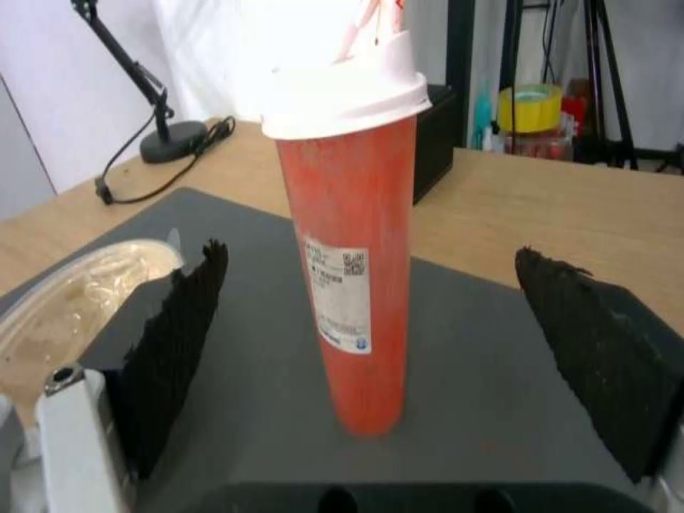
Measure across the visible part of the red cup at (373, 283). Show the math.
Actual span ≈ 17.0 cm
Edge pixels: (346, 134), (398, 419)
Span in pixels = √((398 - 346)² + (419 - 134)²) = 290 px
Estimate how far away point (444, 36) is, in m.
0.768
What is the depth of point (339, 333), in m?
0.212
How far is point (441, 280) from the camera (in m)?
0.356
